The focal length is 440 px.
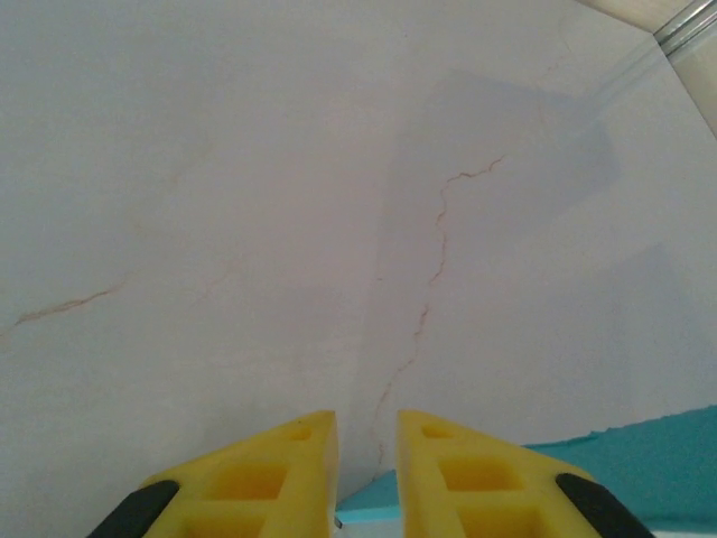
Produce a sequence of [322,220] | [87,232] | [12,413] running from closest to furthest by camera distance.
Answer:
[12,413] < [87,232] < [322,220]

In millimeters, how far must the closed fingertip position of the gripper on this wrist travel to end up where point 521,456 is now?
34

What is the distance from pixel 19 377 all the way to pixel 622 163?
0.411 meters

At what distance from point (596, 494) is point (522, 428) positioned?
0.490ft

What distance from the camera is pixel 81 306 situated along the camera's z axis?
0.134 meters

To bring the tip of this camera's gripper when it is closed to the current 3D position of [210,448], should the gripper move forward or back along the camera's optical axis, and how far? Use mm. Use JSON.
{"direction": "forward", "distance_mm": 42}

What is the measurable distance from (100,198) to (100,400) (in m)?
0.067

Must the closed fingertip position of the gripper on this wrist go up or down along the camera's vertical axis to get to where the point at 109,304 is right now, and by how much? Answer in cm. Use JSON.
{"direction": "up", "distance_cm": 2.4}

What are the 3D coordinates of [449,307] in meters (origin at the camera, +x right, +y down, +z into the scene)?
(0.042, 0.018, 0.205)

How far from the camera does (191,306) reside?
149mm

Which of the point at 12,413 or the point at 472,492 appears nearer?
the point at 472,492

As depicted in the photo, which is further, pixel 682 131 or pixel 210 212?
pixel 682 131

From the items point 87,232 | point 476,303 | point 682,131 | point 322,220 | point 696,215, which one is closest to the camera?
point 87,232

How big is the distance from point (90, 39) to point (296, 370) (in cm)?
15.2

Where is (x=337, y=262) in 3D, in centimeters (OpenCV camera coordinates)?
(-0.9, -0.2, 18.6)

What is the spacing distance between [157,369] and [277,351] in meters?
0.040

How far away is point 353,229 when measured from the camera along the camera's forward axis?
0.197 m

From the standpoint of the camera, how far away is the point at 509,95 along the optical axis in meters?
0.314

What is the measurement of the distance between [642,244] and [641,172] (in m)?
0.090

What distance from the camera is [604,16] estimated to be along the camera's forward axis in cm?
49.4

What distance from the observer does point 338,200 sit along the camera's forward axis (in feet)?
0.654

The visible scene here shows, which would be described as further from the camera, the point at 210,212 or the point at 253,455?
the point at 210,212

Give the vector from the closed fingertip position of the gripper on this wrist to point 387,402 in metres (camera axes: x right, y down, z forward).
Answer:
(0.009, 0.017, 0.077)

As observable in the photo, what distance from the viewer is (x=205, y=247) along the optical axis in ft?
0.527

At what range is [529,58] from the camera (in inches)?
14.00

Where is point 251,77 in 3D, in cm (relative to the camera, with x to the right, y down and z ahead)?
(-5.0, -8.8, 20.4)

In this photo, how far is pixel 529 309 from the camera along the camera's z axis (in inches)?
9.10
